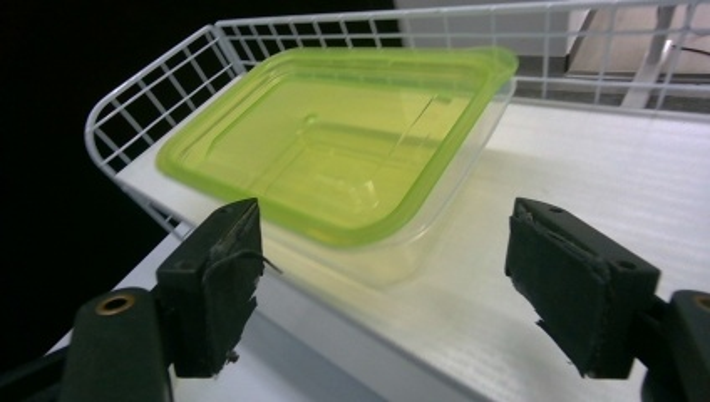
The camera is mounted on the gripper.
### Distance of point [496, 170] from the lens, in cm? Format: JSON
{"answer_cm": 17.5}

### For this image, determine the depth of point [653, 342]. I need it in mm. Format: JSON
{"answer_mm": 62}

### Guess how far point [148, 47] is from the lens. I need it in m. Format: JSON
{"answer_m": 0.885}

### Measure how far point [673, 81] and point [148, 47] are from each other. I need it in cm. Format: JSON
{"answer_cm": 174.4}

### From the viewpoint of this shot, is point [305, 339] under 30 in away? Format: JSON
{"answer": true}

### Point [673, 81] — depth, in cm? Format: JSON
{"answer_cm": 133.4}

